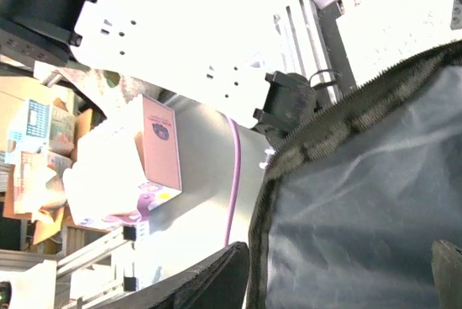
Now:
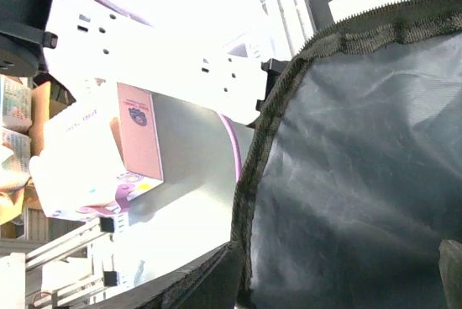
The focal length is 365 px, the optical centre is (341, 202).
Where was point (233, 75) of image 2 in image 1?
[235, 83]
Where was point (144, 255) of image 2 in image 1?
[162, 261]
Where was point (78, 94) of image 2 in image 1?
[109, 113]
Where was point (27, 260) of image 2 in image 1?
[58, 268]
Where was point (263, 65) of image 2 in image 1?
[267, 76]
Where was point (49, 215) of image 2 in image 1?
[79, 223]
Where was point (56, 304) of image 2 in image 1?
[81, 308]
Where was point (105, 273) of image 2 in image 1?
[125, 278]
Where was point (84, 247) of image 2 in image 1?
[108, 254]
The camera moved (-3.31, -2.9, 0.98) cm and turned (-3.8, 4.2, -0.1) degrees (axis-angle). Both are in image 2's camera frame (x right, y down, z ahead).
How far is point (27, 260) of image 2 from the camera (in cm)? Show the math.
In image 1: (58, 268)
Lens distortion: too large to triangulate
Estimated depth: about 78.2 cm
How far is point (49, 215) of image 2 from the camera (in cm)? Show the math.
In image 1: (79, 223)
Lens distortion: small
Corrected for the turn = (79, 223) rotated by (3.8, -4.2, 0.1) degrees = (37, 199)
Disparity in y = 199 - 215 = -16 px
Pixels from centre = 199 - 202 = -3 px
Depth = (focal length * move down - pixels from centre * move ahead) / disparity = (365 * (-2.9) - (-3) * 0.98) / (-16) = (-1058.5 - (-2.94)) / (-16) = -1055.56 / (-16) = 66.0 cm
